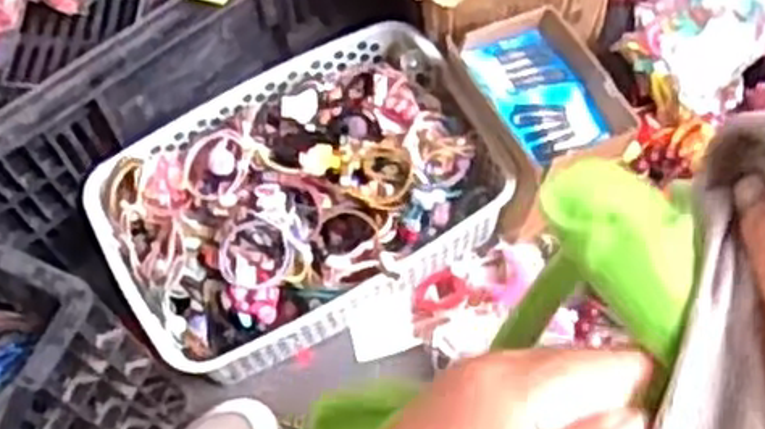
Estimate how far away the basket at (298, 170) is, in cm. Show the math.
Endpoints: (122, 299), (463, 105)
Physical size ~ 30.5 cm
Size in pixels = sqrt((463 - 122)**2 + (299 - 105)**2) = 392 px
Focal length ~ 1050 px
Distance from the camera = focal length * physical size / size in pixels = 1050 * 30.5 / 392 = 81.7 cm
